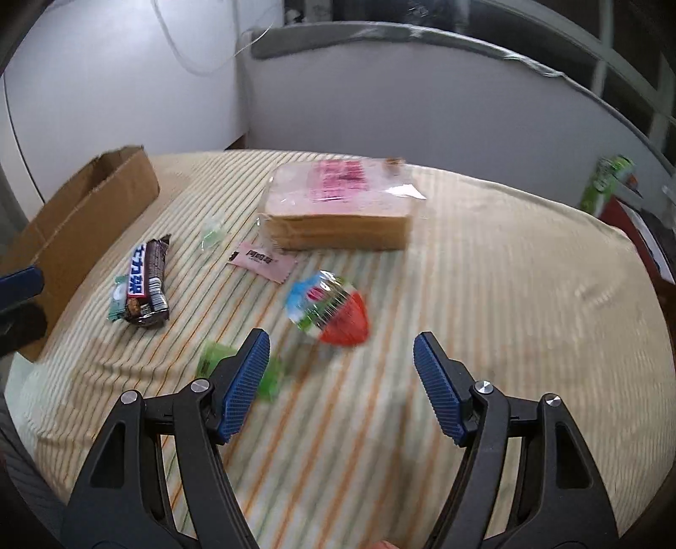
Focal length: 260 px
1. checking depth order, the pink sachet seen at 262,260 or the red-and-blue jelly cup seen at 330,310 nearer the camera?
Should be the red-and-blue jelly cup.
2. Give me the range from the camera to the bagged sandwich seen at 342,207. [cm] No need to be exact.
It's roughly 16cm from the lens.
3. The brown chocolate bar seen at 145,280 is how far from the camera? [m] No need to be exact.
Estimated at 0.15m.
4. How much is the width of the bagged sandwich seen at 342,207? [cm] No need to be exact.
11cm, roughly.
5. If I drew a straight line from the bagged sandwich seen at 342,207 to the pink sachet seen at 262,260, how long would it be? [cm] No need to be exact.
Looks like 7cm.
